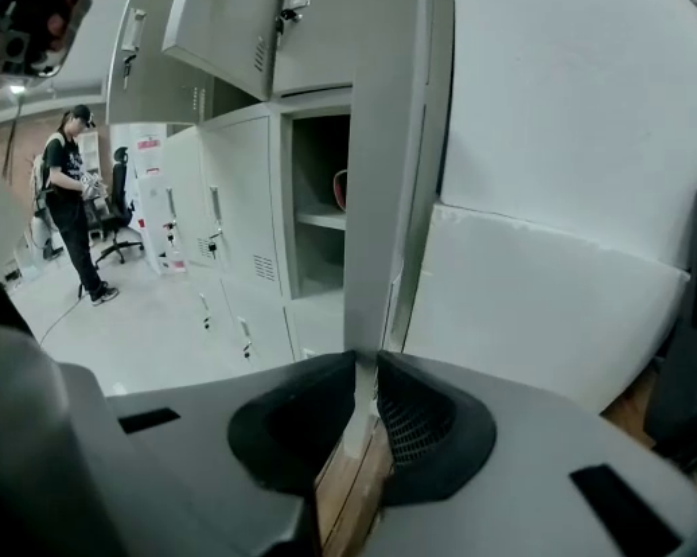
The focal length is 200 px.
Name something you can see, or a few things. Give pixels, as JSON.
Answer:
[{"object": "person", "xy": [73, 197]}]

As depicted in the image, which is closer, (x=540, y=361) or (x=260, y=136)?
(x=540, y=361)

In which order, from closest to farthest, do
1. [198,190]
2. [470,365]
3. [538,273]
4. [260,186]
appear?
[538,273], [470,365], [260,186], [198,190]

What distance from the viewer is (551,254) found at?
0.574ft

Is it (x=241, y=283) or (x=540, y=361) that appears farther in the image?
(x=241, y=283)

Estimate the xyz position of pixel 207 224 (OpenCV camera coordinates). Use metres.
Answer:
(-0.432, -0.156, 0.548)

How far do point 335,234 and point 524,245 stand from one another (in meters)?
0.56

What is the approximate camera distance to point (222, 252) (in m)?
0.57

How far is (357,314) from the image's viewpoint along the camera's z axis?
10.9cm

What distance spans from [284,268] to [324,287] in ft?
0.43

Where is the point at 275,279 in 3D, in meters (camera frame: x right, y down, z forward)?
(-0.188, 0.004, 0.513)

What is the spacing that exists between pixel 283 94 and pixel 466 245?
0.40 meters

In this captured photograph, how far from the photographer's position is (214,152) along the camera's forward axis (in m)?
0.41

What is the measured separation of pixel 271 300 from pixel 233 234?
208mm

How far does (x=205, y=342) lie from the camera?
3.327 feet

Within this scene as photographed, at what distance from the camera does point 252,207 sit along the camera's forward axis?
43.6 centimetres

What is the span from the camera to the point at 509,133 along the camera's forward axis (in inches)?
6.09

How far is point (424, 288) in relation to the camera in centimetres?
27.5
